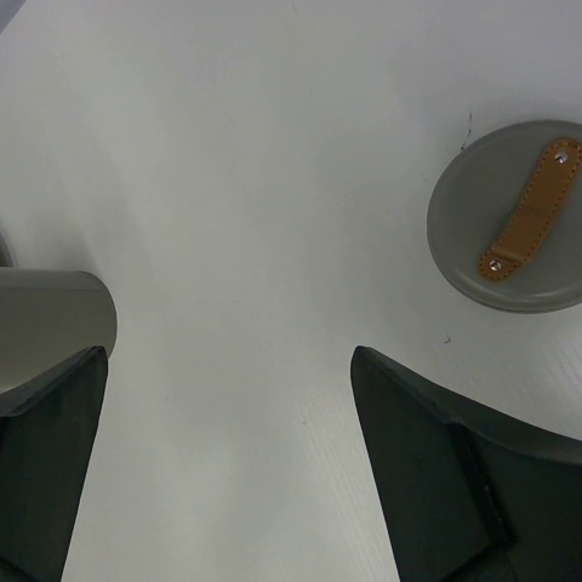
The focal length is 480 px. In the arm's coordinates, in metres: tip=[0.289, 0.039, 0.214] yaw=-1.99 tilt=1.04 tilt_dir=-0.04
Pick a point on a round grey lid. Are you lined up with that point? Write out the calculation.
Round grey lid: at (483, 184)
Spot straight below the gripper: (391, 337)
Gap right in the picture: about 0.060 m
Gap up in the picture: about 0.089 m
Picture right, in the arm's axes = (cos(yaw), sin(yaw)) = (cos(-1.99), sin(-1.99)) = (-0.407, -0.913)
Picture up, in the arm's axes = (-sin(yaw), cos(yaw)) = (0.913, -0.407)
Move = gap right * picture right + gap up * picture up = 0.060 * (-0.407, -0.913) + 0.089 * (0.913, -0.407) = (0.057, -0.091) m
Target = tip + move = (0.289, 0.039) + (0.057, -0.091) = (0.346, -0.052) m
Distance to move = sqrt(0.057^2 + (-0.091)^2) = 0.107 m
Lined up (within 0.02 m)? 0.107 >= 0.02, so no
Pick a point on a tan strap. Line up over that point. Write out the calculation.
Tan strap: at (552, 181)
Spot straight below the gripper: (391, 337)
Gap right in the picture: about 0.094 m
Gap up in the picture: about 0.084 m
Picture right, in the arm's axes = (cos(yaw), sin(yaw)) = (cos(-1.99), sin(-1.99)) = (-0.407, -0.913)
Picture up, in the arm's axes = (-sin(yaw), cos(yaw)) = (0.913, -0.407)
Move = gap right * picture right + gap up * picture up = 0.094 * (-0.407, -0.913) + 0.084 * (0.913, -0.407) = (0.038, -0.120) m
Target = tip + move = (0.289, 0.039) + (0.038, -0.120) = (0.327, -0.081) m
Distance to move = sqrt(0.038^2 + (-0.120)^2) = 0.126 m
Lined up before moving (within 0.02 m)? 0.126 >= 0.02, so no
